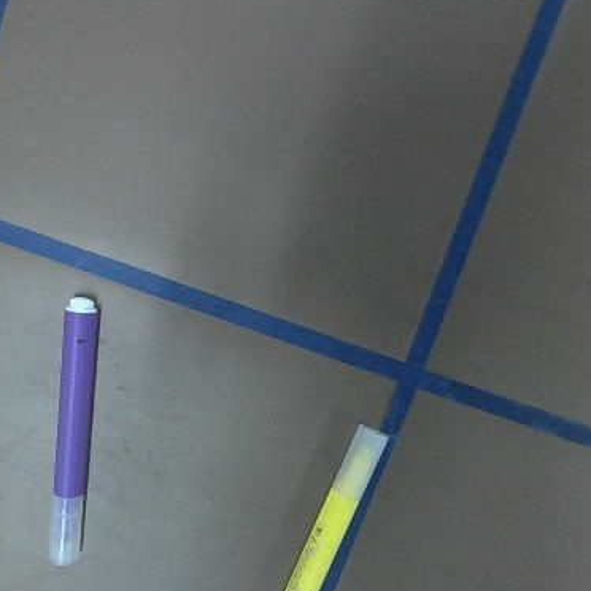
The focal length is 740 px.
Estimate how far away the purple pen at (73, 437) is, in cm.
38.2
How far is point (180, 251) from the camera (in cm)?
34.4
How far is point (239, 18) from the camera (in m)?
0.32
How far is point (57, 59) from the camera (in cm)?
32.5
